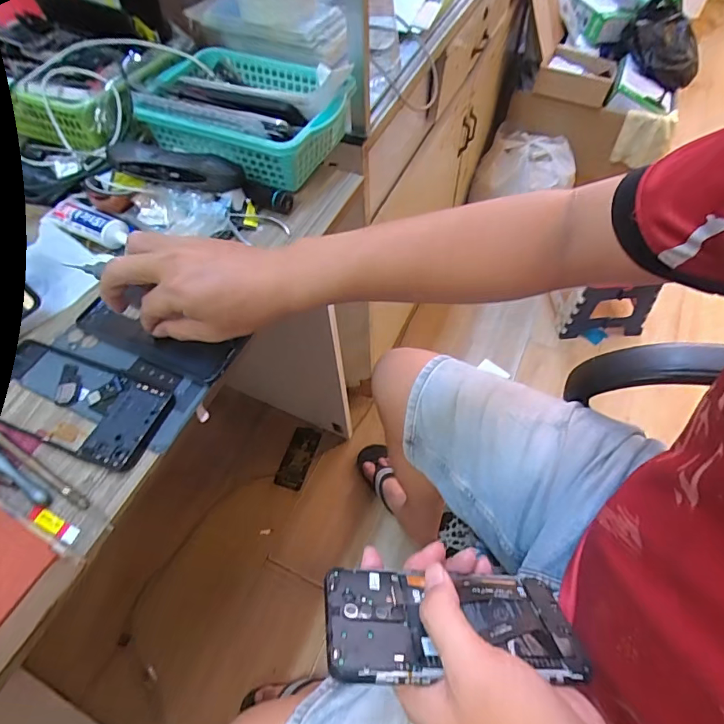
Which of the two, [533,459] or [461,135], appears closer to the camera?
[533,459]

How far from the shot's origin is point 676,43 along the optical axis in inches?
51.99

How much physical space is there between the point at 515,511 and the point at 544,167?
3.988 feet

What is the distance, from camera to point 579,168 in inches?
54.92

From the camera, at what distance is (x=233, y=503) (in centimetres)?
104.6

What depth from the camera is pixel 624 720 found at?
0.983 ft

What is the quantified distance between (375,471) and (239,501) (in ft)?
1.055

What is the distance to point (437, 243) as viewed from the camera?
0.389 meters

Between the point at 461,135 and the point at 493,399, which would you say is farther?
the point at 461,135

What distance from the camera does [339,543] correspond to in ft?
3.376

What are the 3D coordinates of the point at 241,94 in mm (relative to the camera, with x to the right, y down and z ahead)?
(-133, -296, 504)

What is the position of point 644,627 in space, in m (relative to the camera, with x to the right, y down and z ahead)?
(0.176, 0.166, 0.284)

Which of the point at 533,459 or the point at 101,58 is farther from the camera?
the point at 101,58

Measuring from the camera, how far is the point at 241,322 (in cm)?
37.0

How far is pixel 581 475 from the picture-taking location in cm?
48.5

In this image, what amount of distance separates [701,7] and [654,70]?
1.104 meters

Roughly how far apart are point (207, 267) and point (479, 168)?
4.105ft

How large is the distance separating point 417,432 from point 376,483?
48.2 centimetres

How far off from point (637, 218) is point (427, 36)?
623mm

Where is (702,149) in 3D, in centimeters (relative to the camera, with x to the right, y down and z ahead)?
(21.4, -13.4, 28.7)

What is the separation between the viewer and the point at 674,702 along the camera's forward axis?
0.249 metres

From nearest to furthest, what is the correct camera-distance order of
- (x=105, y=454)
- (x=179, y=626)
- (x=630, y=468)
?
(x=105, y=454) → (x=630, y=468) → (x=179, y=626)

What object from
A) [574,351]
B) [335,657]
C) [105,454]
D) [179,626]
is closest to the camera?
[335,657]
